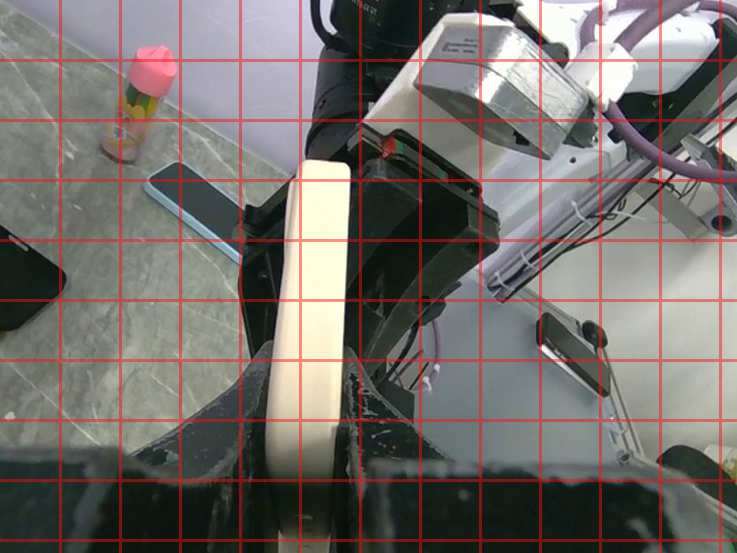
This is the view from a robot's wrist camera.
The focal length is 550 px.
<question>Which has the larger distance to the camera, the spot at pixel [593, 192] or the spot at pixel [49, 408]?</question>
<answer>the spot at pixel [593, 192]</answer>
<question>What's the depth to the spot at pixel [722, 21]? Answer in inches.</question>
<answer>17 in</answer>
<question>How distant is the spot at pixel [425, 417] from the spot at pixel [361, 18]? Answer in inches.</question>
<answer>19 in</answer>
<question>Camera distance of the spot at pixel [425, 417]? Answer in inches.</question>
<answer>25 in</answer>
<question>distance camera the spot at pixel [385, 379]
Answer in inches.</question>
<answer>24 in</answer>
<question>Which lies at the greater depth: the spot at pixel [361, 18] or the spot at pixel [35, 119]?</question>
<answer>the spot at pixel [35, 119]</answer>
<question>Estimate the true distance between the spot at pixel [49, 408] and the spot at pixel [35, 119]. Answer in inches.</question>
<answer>13 in</answer>
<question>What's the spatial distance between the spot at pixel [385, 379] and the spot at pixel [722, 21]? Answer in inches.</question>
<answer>17 in</answer>
